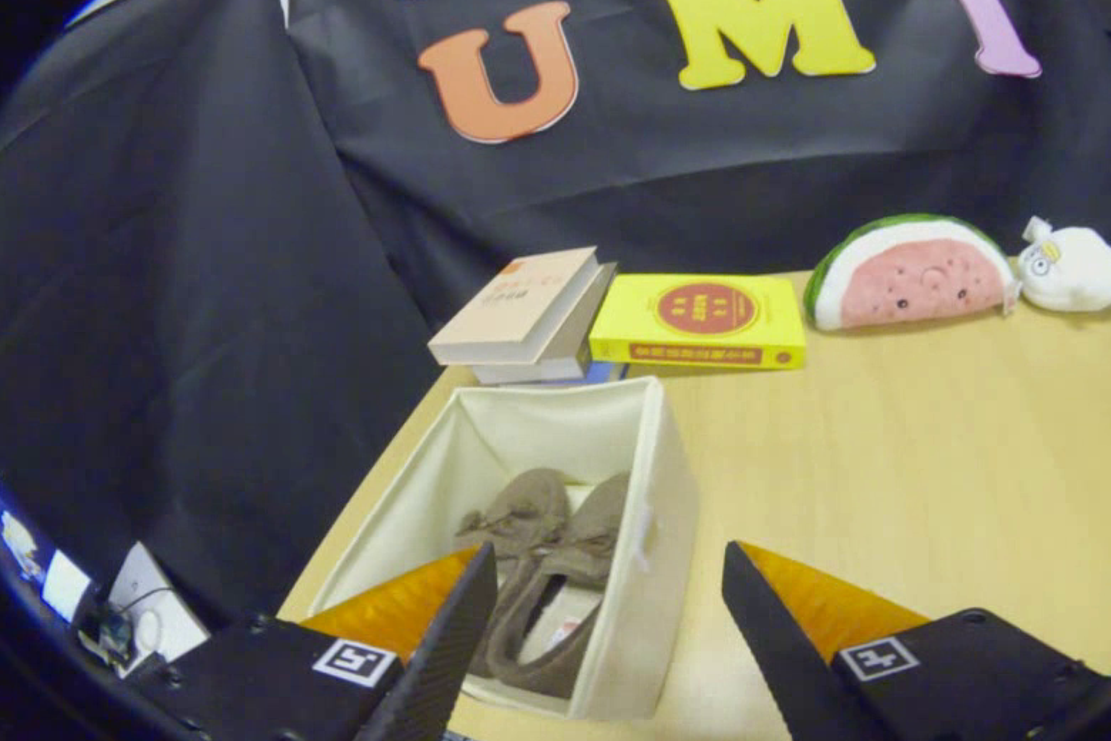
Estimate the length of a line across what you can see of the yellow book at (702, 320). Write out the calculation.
Physical span ~ 26.7 cm
Opposite edges: (597, 318), (804, 323)
Apparent span = sqrt((804 - 597)**2 + (323 - 318)**2) = 207 px
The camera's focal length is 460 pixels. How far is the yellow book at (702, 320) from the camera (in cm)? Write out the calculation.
Distance = focal length * physical span / apparent span = 460 * 26.7 / 207 = 59.3 cm
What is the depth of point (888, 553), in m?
0.304
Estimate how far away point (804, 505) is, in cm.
37.9
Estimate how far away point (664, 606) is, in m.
0.267
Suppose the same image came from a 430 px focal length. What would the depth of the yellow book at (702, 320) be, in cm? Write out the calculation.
Distance = focal length * physical span / apparent span = 430 * 26.7 / 207 = 55.5 cm
